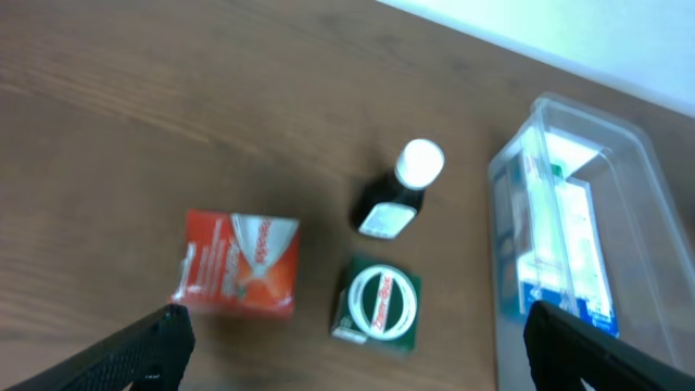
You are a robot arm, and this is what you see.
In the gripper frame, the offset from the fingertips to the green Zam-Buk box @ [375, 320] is 0.019 meters right, 0.131 meters down and 0.129 meters forward.
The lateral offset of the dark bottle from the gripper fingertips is 0.031 meters right.
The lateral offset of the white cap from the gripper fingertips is 0.050 meters right.
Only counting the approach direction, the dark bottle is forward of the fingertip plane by 0.177 meters.
